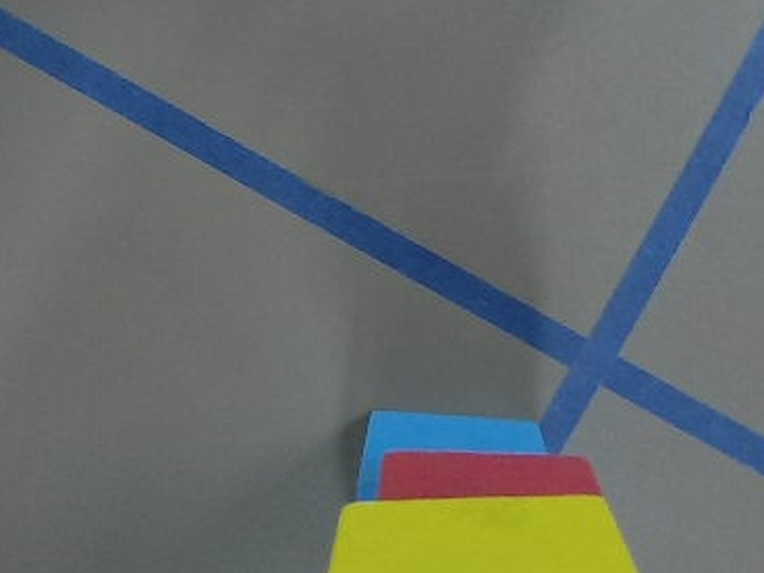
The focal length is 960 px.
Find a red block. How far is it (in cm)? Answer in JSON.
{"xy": [410, 472], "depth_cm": 21.6}
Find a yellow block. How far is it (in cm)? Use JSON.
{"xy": [424, 569], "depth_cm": 16.9}
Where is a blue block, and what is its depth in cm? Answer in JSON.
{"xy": [391, 430], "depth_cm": 26.9}
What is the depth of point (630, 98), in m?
0.276
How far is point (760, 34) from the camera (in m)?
0.274
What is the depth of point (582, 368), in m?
0.281
